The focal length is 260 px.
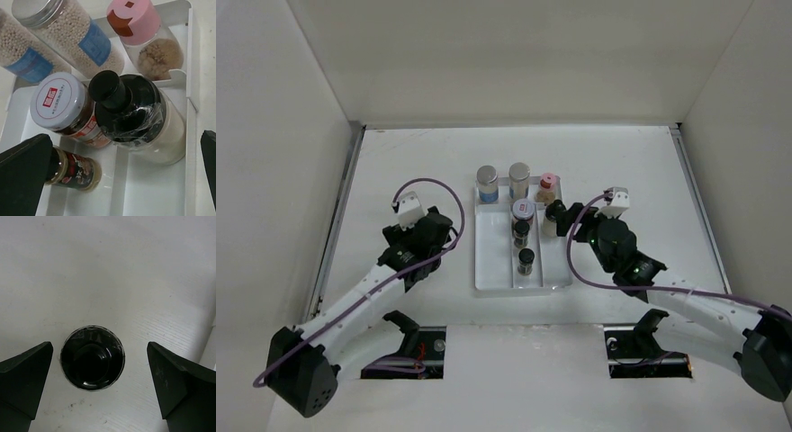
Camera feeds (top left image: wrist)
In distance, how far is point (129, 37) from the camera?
263 mm

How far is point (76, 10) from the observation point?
278 millimetres

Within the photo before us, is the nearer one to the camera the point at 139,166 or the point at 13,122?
the point at 139,166

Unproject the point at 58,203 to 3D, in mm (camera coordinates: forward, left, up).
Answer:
(328, 59, -116)

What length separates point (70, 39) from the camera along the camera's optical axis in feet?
0.939

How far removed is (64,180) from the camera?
27.4 centimetres

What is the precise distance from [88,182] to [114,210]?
0.044 m

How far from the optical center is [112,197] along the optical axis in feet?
0.943

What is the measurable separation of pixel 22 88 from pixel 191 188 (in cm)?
27.4

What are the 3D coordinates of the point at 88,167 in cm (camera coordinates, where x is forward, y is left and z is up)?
(30.6, 2.1, -6.8)

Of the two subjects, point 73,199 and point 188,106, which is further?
point 73,199

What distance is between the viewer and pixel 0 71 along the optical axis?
50.9 cm

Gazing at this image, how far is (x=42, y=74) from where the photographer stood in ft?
1.219

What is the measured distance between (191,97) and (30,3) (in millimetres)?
184

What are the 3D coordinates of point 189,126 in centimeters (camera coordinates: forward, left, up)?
(26.3, -8.4, -1.9)

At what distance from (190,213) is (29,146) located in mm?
182

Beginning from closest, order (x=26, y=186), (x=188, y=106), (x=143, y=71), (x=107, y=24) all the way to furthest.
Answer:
(x=26, y=186), (x=188, y=106), (x=143, y=71), (x=107, y=24)

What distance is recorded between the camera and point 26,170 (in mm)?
120

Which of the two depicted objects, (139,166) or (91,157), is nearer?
(139,166)

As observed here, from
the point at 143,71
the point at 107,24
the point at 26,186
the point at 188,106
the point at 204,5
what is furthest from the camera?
the point at 107,24

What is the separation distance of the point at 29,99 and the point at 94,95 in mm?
258

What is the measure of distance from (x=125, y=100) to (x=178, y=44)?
0.504 ft

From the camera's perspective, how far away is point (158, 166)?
0.957 feet
